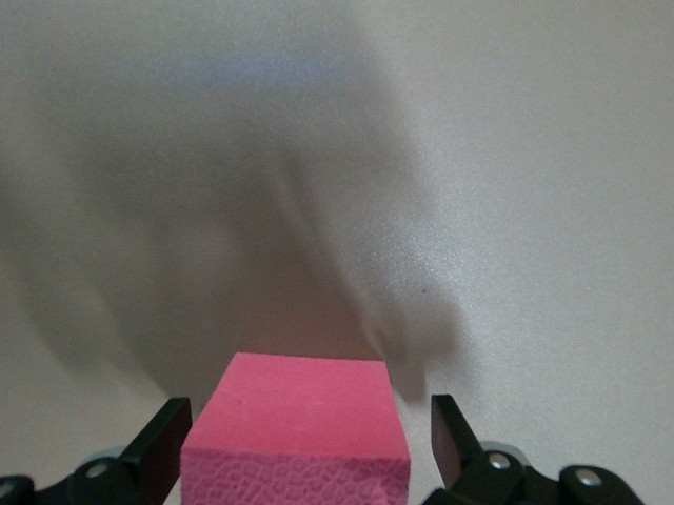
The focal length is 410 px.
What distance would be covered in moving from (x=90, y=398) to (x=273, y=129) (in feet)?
0.420

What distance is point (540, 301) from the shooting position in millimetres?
155

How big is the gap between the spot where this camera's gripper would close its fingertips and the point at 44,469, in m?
0.114

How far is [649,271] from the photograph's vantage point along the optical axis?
6.01 inches

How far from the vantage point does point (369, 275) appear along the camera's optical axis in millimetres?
153

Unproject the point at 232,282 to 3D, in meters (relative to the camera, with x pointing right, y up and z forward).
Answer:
(-0.040, -0.011, 0.154)

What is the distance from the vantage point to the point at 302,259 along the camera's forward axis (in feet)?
0.500

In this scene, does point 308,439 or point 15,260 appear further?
point 15,260

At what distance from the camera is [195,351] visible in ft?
0.518

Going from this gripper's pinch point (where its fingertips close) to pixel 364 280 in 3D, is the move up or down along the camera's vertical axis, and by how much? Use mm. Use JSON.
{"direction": "up", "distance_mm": 50}

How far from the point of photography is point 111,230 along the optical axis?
15.0 centimetres

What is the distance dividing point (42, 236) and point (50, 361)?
5.0 centimetres

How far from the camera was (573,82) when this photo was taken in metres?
0.142

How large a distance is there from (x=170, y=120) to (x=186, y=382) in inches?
3.92

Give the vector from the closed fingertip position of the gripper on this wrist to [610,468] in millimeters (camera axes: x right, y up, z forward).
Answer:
(122, -28, 2)

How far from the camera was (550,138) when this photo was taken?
5.72 inches

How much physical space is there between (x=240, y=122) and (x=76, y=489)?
117 mm

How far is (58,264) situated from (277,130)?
3.81 inches

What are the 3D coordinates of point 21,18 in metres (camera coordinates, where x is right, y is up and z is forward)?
(-0.109, 0.081, 0.139)

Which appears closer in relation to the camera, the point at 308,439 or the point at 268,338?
the point at 308,439

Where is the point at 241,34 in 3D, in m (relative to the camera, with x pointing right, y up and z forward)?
(-0.034, 0.076, 0.140)

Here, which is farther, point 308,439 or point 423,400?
point 423,400

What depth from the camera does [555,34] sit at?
0.458 ft

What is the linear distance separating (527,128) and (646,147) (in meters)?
0.044

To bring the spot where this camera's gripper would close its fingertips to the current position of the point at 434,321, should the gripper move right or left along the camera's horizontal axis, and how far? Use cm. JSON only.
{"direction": "right", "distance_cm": 4.7}
